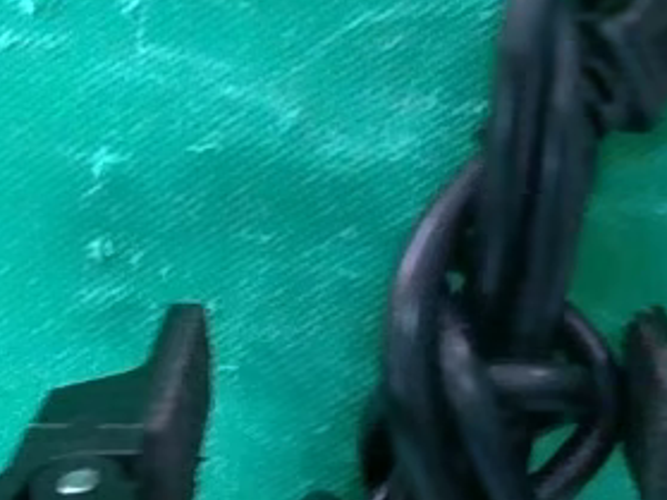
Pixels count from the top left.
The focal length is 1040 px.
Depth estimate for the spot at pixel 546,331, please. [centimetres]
15.6 cm

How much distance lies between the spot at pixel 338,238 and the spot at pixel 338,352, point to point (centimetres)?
2.0 cm

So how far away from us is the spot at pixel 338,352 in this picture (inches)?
7.1 in

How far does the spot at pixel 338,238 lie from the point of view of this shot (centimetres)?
17.7 cm

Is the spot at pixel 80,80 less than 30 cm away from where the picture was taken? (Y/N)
Y

